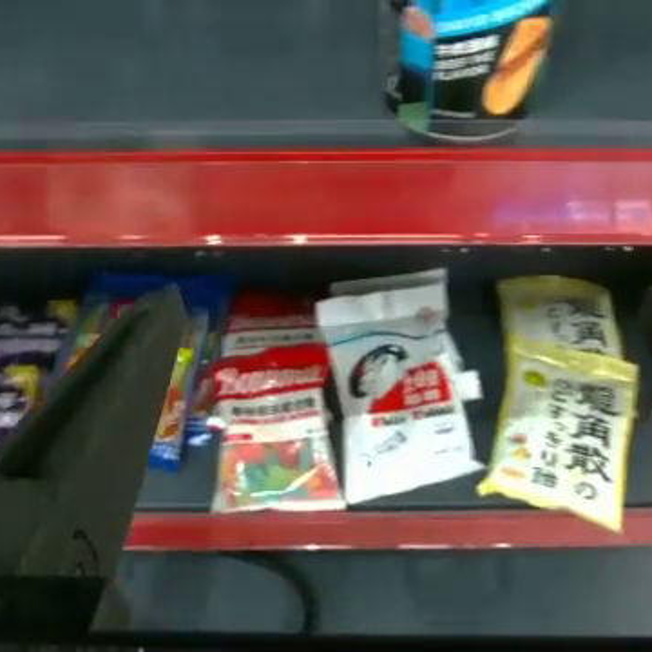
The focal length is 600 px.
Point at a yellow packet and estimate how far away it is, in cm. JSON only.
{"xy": [565, 392], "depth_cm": 62.9}
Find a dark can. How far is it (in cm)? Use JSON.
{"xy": [471, 66], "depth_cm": 22.1}
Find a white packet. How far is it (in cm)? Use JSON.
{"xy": [393, 379], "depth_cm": 61.3}
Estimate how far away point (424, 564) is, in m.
0.929
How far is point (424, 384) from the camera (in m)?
0.611
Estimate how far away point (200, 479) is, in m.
0.591
